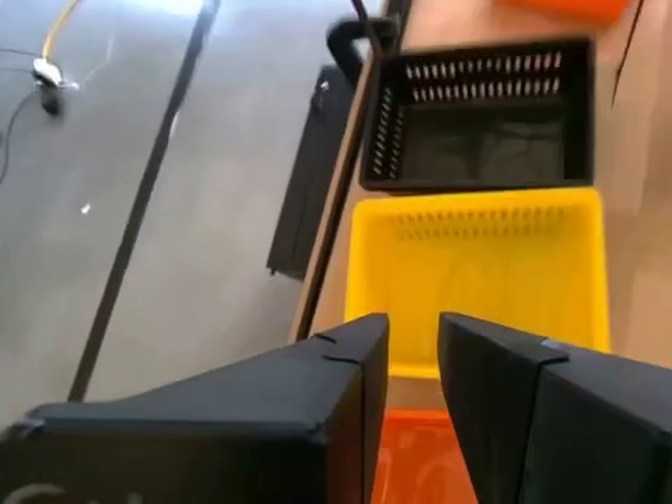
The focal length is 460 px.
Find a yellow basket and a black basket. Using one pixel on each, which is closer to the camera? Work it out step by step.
Yellow basket: at (489, 256), depth ≈ 33.7 cm
Black basket: at (483, 109), depth ≈ 38.7 cm
Comparison: 33.7 < 38.7
Answer: yellow basket
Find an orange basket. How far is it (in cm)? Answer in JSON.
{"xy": [420, 466], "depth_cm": 32.1}
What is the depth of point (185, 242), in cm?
155.3
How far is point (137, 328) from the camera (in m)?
1.51
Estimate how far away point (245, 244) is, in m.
1.46
